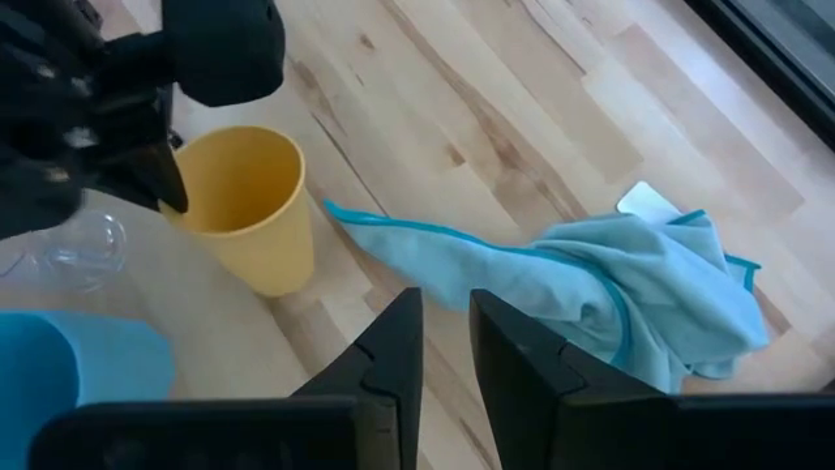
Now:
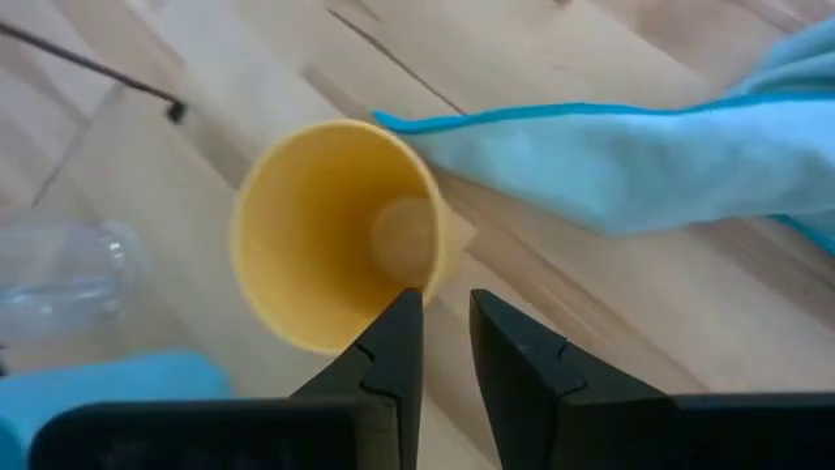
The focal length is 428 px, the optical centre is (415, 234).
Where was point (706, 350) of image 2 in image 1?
hidden
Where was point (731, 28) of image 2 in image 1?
[539, 209]
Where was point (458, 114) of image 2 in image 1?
[382, 213]
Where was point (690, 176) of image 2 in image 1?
[496, 286]
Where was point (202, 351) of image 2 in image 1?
[158, 331]
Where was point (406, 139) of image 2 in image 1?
[339, 222]
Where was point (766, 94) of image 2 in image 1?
[541, 251]
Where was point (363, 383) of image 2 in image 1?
on the gripper
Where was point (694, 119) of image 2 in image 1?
[505, 255]
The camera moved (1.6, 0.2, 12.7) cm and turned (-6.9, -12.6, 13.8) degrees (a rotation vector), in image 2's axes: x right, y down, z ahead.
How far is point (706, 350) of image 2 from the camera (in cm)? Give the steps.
Same point in image 1: hidden, so can't triangulate
Estimated depth ~ 20.8 cm
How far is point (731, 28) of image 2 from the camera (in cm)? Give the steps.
Same point in image 1: (539, 209)
Lens distortion: small
With the camera's turn undone = (539, 209) rotated by (6.9, 12.6, -13.8) degrees = (635, 107)
Shift in x = 635 - 731 = -96 px
Pixels from centre = 635 - 415 = 220 px
Depth = (focal length * move right - pixels from centre * move ahead) / shift = (428 * 1.6 - 220 * 12.7) / (-96) = (684.8 - 2794) / (-96) = -2109.2 / (-96) = 22.0 cm
